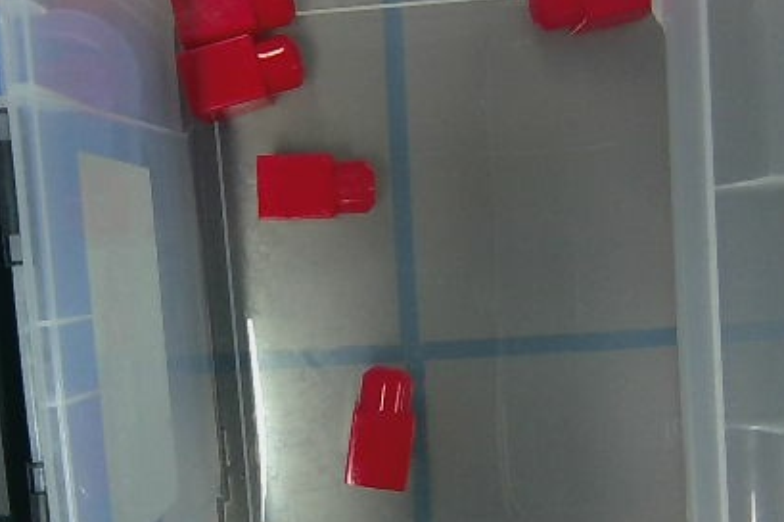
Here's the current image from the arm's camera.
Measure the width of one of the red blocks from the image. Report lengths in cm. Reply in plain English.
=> For one of the red blocks, the width is 3.3cm.
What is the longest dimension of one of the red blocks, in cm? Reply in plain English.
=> The span of one of the red blocks along its longest direction is 6.1cm.
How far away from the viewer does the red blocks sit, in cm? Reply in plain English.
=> The red blocks are at a depth of 43.7cm.
